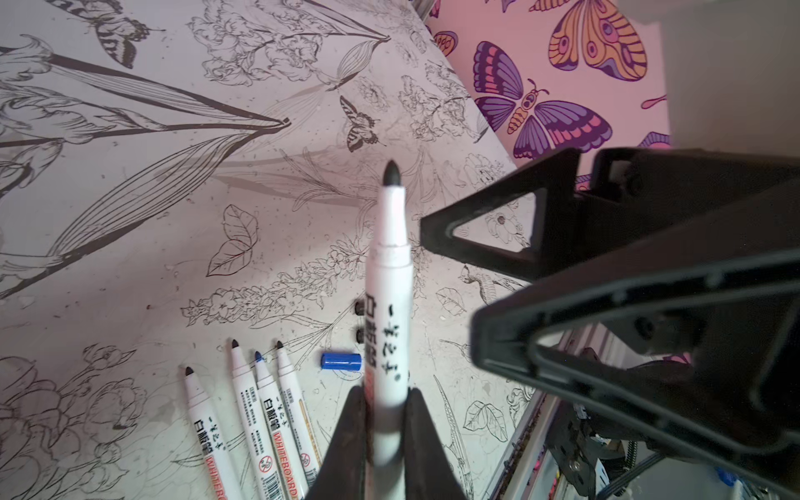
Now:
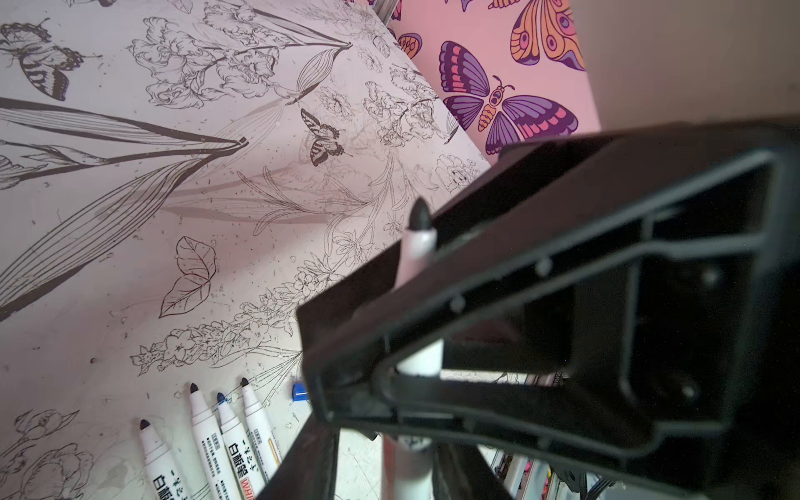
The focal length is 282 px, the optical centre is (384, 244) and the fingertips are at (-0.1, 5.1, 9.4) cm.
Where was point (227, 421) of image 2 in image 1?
[263, 377]
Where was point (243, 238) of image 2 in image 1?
[283, 212]
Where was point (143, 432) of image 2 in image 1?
[188, 378]
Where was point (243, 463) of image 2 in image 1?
[276, 418]
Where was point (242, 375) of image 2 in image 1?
[277, 338]
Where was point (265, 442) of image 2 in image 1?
[296, 402]
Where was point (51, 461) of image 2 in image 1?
[111, 390]
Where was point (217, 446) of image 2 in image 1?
[254, 399]
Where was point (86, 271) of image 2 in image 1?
[146, 226]
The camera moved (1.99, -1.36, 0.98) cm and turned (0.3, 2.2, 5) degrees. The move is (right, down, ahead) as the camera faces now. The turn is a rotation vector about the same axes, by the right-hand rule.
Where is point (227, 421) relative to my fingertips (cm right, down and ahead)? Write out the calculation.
In image 1: (263, 377)
Lens distortion: small
With the camera's turn undone = (263, 377) rotated by (-0.3, -2.2, -5) degrees = (262, 392)
Parallax in x = 262 − 227 = 35 px
Pixels from centre = 262 − 384 = -122 px
Depth = (focal length × move right − pixels from centre × move ahead) ÷ parallax = (282 × 1.99 − (-122) × 0.98) ÷ 35 = (561.18 − (-119.56)) ÷ 35 = 680.74 ÷ 35 = 19.4 cm
Right of the camera ≈ -10.7 cm
Down from the camera ≈ 11.4 cm
Offset = (right, down, depth) − fingertips = (-10.7, 11.4, 19.4) − (-0.1, 5.1, 9.4) = (-10.6, 6.3, 10.0) cm
If I closed now, would that point be between the fingertips? no
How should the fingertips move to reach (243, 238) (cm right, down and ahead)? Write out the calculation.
In image 1: (283, 212)
Lens distortion: small
With the camera's turn undone = (283, 212) rotated by (-0.3, -2.2, -5) degrees = (268, 223)
Parallax in x = 268 − 243 = 25 px
Pixels from centre = 268 − 384 = -116 px
Depth = (focal length × move right − pixels from centre × move ahead) ÷ parallax = (282 × 1.99 − (-116) × 0.98) ÷ 25 = (561.18 − (-113.68)) ÷ 25 = 674.86 ÷ 25 = 27.0 cm
Right of the camera = (x − centre x) × depth ÷ focal length = (243 − 384) × 27.0 ÷ 282 = -13.5 cm
Down from the camera = (y − centre y) × depth ÷ focal length = (238 − 244) × 27.0 ÷ 282 = -0.6 cm
Offset = (right, down, depth) − fingertips = (-13.5, -0.6, 27.0) − (-0.1, 5.1, 9.4) = (-13.4, -5.7, 17.6) cm
If I closed now, would that point be between the fingertips? no
